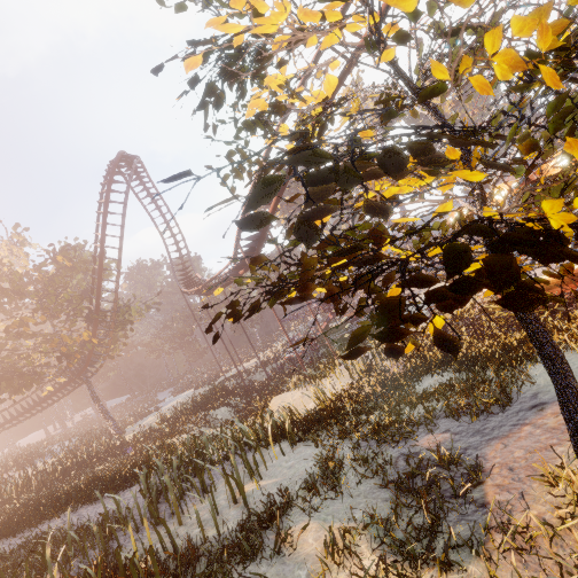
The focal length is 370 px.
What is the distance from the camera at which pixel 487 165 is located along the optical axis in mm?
1532

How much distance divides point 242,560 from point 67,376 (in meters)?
32.6

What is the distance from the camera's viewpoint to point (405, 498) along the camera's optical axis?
5673 mm

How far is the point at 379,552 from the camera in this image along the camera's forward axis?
4.73 meters

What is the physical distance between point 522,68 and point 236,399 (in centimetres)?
2746

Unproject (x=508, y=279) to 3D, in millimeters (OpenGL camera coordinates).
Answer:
(771, 34, -1325)

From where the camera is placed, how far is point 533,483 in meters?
4.91

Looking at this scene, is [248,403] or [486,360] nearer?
[486,360]

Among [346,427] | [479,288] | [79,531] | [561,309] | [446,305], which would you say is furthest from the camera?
[561,309]

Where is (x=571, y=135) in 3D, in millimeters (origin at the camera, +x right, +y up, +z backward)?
(2395, 1300, -3212)

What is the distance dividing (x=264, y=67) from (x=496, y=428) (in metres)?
6.65

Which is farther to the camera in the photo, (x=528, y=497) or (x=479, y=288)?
(x=528, y=497)

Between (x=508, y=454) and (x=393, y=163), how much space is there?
5700mm

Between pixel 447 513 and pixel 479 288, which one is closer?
pixel 479 288

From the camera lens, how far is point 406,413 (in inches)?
334

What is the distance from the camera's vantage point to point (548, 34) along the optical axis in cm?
119

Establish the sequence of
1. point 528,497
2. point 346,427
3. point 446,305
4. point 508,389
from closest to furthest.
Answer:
point 446,305, point 528,497, point 508,389, point 346,427

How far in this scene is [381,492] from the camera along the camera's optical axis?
19.9 feet

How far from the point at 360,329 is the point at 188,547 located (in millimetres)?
5650

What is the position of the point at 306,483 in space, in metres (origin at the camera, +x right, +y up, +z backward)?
(0.33, -3.76, -7.13)

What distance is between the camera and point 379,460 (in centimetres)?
717

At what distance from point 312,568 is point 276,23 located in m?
5.93

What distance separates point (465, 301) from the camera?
6.68ft
